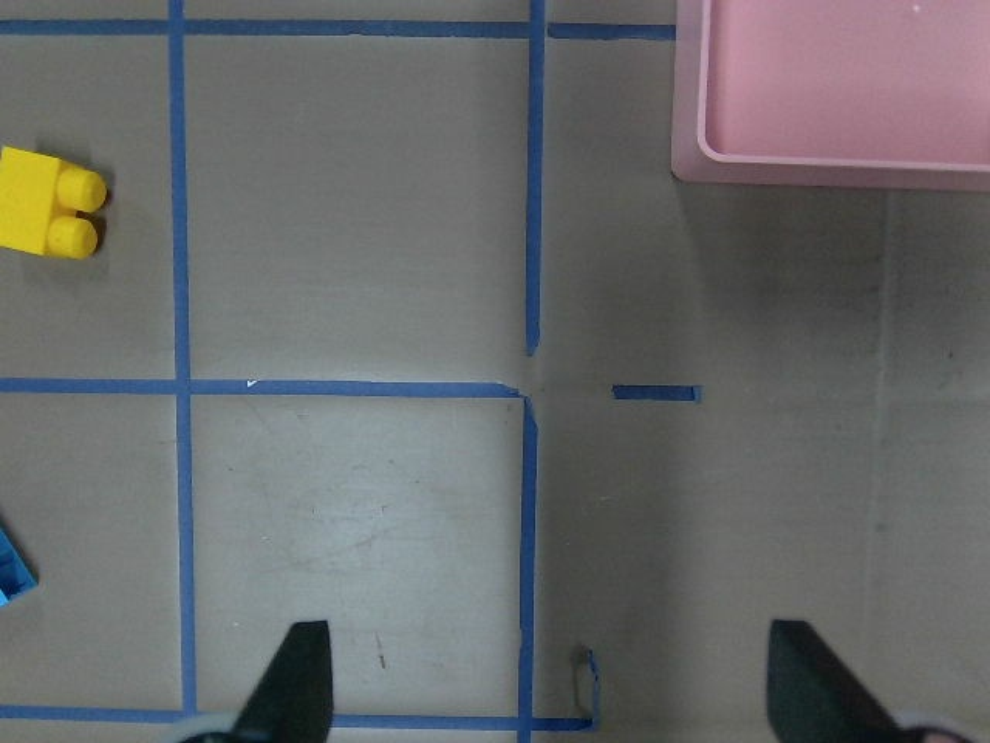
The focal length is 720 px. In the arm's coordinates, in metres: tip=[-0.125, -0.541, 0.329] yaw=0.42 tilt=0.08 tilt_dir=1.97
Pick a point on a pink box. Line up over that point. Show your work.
Pink box: pixel (798, 92)
Where the gripper would land: (520, 441)
Offset right in the picture ≈ 0.187 m
Offset up in the picture ≈ 0.230 m
Picture right, in the arm's axes = (cos(yaw), sin(yaw)) = (cos(0.42), sin(0.42)) = (0.913, 0.408)
Picture up, in the arm's axes = (-sin(yaw), cos(yaw)) = (-0.408, 0.913)
Move = offset right · picture right + offset up · picture up = 0.187 · (0.913, 0.408) + 0.230 · (-0.408, 0.913) = (0.077, 0.286) m
Target = tip + move = (-0.125, -0.541) + (0.077, 0.286) = (-0.048, -0.255) m
Distance to move = √(0.077² + 0.286²) = 0.296 m
Lined up to begin with (within 0.02 m)? 0.296 ≥ 0.02, so no
